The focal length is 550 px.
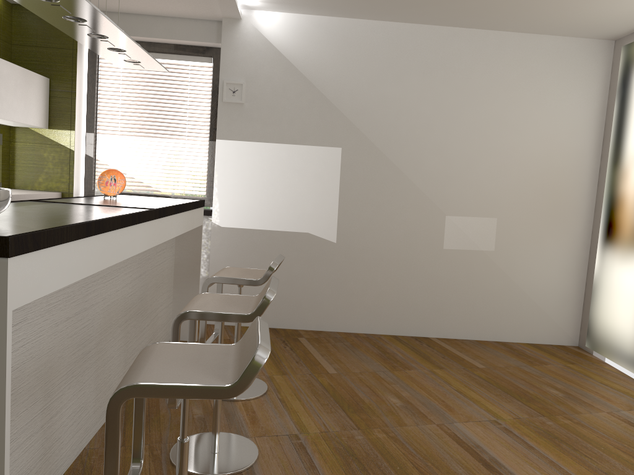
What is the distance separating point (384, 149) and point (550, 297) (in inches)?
80.3

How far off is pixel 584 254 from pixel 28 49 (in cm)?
523

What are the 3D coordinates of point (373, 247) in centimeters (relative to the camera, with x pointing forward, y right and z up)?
(491, 51, -9)

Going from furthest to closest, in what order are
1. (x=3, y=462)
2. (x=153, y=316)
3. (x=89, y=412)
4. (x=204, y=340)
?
(x=153, y=316) → (x=204, y=340) → (x=89, y=412) → (x=3, y=462)

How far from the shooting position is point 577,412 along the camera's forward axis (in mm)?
3479

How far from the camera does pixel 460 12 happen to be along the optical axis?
4.34 m

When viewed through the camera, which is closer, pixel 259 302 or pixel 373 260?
pixel 259 302

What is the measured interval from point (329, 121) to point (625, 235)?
2.60 metres

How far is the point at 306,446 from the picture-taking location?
2768mm

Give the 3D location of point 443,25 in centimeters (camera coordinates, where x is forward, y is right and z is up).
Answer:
(471, 109, 182)

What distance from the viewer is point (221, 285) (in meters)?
3.61

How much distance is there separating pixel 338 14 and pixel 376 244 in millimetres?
1997

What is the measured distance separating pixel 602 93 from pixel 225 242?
3.58 m

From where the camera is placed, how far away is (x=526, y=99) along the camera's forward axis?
4.83 m

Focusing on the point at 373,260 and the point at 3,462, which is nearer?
the point at 3,462

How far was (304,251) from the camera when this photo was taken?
4.90 m

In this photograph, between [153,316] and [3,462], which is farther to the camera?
[153,316]

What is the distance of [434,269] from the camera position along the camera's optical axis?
16.3ft

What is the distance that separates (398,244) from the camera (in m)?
4.92

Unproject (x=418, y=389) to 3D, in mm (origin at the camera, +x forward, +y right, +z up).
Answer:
(3681, 679, -1019)

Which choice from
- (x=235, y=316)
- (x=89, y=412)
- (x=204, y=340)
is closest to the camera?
(x=235, y=316)

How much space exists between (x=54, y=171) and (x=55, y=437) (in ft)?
10.5

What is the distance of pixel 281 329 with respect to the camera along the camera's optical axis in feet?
16.1
